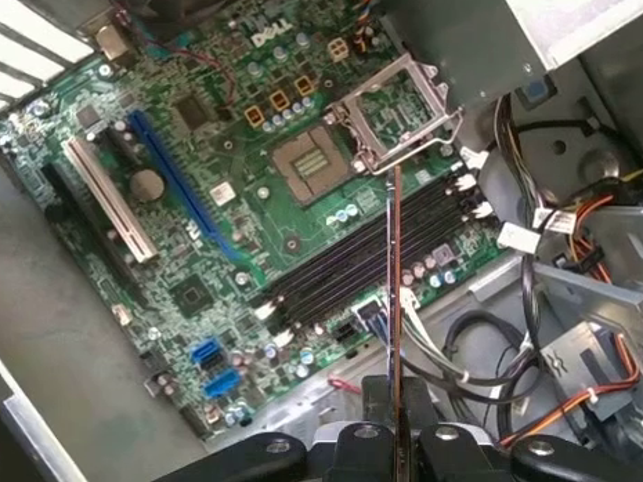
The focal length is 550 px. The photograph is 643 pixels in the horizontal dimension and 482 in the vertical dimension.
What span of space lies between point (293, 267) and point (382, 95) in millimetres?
124

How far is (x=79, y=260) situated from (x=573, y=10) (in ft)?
1.023

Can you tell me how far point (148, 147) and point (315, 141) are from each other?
0.104m

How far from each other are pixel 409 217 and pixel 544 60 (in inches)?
6.13

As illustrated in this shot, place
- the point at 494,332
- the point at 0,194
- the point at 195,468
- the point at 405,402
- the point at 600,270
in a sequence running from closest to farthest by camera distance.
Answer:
the point at 195,468 → the point at 405,402 → the point at 0,194 → the point at 600,270 → the point at 494,332

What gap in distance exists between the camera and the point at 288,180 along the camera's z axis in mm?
351

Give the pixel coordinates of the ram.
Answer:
(393, 301)

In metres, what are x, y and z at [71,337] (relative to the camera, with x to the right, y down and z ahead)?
(-0.137, 0.053, 0.310)

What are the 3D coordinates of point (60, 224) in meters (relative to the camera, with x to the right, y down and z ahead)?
(-0.164, -0.011, 0.354)

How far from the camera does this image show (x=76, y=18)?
0.969ft

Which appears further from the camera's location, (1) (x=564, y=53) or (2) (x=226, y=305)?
(2) (x=226, y=305)

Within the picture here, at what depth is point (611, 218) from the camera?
1.033 ft

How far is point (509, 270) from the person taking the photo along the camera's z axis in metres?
0.365

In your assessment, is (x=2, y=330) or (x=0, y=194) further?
(x=0, y=194)

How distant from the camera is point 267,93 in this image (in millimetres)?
348

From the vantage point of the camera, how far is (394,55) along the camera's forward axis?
34.7 centimetres

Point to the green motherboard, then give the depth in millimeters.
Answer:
(177, 136), 351 millimeters

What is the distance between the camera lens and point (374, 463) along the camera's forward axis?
0.103 m

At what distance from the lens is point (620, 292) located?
24.4cm
